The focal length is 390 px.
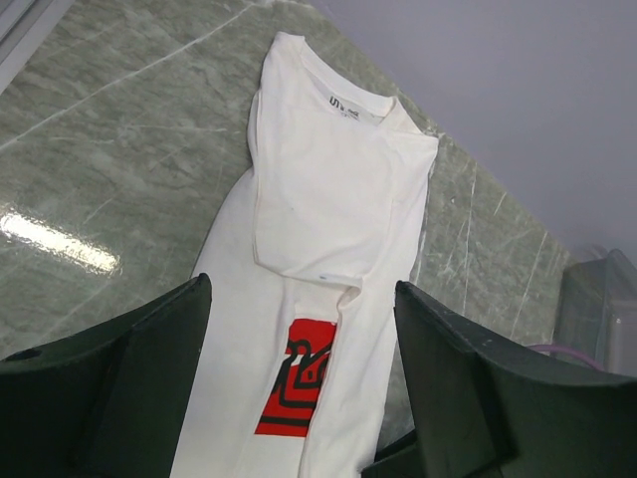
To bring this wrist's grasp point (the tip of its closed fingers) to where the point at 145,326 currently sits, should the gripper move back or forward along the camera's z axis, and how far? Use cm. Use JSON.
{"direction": "back", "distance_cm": 5.4}

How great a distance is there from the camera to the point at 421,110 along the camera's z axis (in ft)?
1.875

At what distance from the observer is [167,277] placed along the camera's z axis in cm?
34.7

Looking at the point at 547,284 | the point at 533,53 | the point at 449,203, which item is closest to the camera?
the point at 533,53

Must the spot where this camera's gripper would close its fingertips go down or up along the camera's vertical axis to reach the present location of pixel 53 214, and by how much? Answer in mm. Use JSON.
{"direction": "up", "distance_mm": 39}

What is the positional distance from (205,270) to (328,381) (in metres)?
0.186

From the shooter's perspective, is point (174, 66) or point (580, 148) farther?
point (580, 148)

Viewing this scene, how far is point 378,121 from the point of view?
0.519 meters

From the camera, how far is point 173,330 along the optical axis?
4.44 inches

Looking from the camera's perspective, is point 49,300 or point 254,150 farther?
point 254,150

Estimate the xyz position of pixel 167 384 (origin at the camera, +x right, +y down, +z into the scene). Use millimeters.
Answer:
(-42, 40, 109)

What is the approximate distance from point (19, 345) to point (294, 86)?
0.356 m

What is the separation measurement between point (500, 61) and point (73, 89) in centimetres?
45.9

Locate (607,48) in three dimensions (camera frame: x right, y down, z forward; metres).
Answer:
(0.312, -0.207, 0.414)

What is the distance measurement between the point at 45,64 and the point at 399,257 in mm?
411

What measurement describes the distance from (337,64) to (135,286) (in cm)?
35.5

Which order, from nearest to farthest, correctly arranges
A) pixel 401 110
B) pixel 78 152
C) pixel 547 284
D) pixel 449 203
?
pixel 78 152 < pixel 401 110 < pixel 449 203 < pixel 547 284

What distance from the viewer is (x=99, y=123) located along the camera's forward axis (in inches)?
12.91

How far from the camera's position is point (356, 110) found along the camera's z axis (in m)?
0.498

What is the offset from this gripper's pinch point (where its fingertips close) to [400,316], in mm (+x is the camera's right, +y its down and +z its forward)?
(36, 9, -8)

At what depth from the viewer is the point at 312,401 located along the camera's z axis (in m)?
0.416

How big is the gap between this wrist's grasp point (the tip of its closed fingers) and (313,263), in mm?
283

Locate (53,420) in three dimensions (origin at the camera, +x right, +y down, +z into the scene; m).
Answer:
(-0.043, 0.029, 0.063)

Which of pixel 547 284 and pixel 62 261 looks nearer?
pixel 62 261

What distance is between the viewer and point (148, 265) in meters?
0.339

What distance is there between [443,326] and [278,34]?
1.409 ft

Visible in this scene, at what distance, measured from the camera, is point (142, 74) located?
35.2 cm
